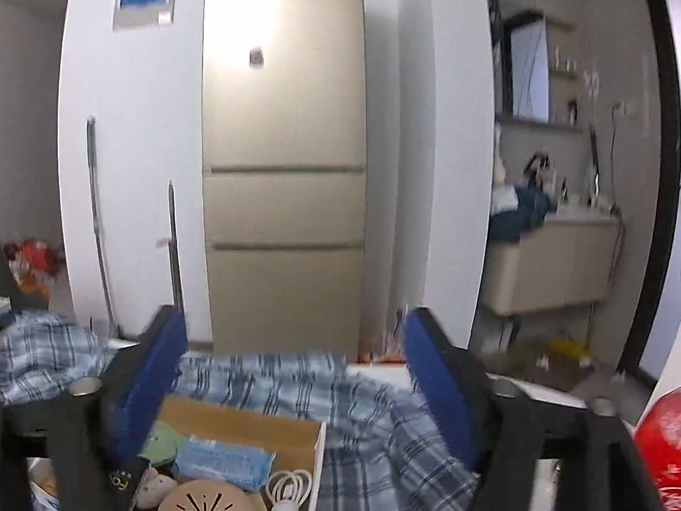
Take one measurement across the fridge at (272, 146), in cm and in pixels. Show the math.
Actual span ≈ 51.5 cm
Endpoints: (202, 146), (366, 146)
Span in the image = 366 - 202 = 164 px
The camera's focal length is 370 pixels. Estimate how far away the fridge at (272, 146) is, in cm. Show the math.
Depth = focal length · actual span / span in the image = 370 · 51.5 / 164 = 116.2 cm
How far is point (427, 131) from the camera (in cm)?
129.1
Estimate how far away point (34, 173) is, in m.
2.82
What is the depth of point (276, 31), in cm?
108.1
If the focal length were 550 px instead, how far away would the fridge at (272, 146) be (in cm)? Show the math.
Depth = focal length · actual span / span in the image = 550 · 51.5 / 164 = 172.7 cm
